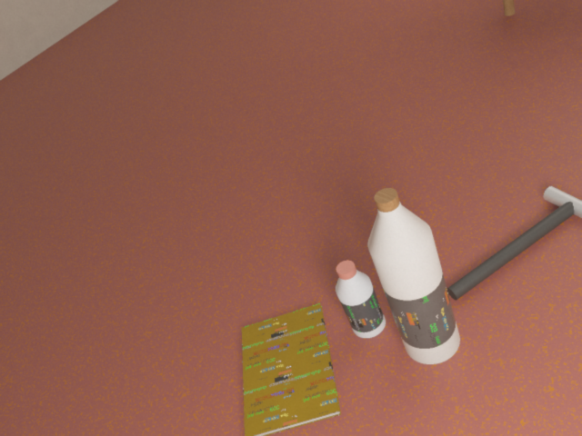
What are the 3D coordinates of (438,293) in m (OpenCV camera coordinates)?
(0.208, 0.107, 0.822)

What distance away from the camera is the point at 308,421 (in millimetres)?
903

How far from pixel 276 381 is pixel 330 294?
19.9 centimetres

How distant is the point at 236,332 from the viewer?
109.8cm

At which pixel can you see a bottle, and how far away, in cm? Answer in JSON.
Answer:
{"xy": [413, 281], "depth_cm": 78.8}

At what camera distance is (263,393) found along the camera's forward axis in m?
0.961

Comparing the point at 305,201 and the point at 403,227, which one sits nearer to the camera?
the point at 403,227

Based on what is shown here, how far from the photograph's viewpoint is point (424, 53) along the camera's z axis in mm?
1657

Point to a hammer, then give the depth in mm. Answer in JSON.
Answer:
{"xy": [521, 242], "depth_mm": 994}

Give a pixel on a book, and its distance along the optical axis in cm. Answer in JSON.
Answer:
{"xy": [287, 372], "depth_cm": 97.6}

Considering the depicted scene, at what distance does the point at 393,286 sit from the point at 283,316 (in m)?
0.322

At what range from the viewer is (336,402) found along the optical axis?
35.51 inches

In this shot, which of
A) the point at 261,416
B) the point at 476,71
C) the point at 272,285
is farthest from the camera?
the point at 476,71

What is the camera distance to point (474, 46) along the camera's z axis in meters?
1.587

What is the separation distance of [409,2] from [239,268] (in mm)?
1208

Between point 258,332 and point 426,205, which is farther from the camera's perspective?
point 426,205

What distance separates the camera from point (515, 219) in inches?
42.13

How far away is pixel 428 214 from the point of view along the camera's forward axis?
115.7 centimetres

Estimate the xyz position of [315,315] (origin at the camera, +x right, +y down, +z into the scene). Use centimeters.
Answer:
(4.3, 17.5, 105.0)

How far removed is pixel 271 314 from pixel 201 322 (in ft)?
0.493
